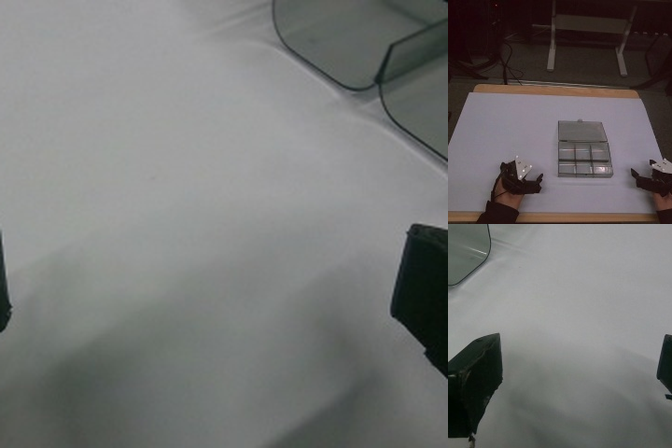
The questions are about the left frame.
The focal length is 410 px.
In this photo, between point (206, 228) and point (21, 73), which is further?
point (21, 73)

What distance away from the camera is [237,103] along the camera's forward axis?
0.169 meters

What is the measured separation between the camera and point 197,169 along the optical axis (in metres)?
0.149

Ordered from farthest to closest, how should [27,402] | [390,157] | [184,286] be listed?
1. [390,157]
2. [184,286]
3. [27,402]

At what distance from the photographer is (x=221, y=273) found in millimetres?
126

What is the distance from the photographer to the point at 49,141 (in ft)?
0.510

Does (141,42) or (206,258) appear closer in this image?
(206,258)

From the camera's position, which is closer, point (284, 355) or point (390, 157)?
point (284, 355)

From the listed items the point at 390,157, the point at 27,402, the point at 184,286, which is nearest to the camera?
the point at 27,402

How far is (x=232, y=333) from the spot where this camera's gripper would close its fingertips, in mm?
25

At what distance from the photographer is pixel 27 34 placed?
0.648 ft

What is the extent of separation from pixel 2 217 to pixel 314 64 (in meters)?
0.141

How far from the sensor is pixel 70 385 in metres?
0.105

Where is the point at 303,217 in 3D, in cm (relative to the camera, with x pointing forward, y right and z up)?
(13.8, 2.5, 0.2)

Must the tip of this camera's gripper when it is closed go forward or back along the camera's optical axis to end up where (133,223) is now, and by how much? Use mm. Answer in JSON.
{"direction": "forward", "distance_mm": 21}

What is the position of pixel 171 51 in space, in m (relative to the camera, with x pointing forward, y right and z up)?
(0.189, -0.025, 0.081)

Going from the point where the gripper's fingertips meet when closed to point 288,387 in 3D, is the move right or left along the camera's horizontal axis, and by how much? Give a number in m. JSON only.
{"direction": "right", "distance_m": 0.024}

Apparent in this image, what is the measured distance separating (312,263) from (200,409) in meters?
0.054

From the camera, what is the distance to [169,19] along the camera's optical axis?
0.667 ft

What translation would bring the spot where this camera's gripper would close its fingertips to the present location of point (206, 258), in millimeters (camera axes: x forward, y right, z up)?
(15, 2, -3)

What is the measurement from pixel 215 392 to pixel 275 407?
0.050ft

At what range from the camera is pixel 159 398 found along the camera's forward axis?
0.105 m

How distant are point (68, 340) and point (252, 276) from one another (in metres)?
0.058

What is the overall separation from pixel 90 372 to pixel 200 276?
42 millimetres

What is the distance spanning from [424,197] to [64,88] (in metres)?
0.149

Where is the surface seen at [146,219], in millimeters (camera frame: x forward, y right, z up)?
(136, -27, 2)

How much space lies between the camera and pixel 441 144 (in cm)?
15.5
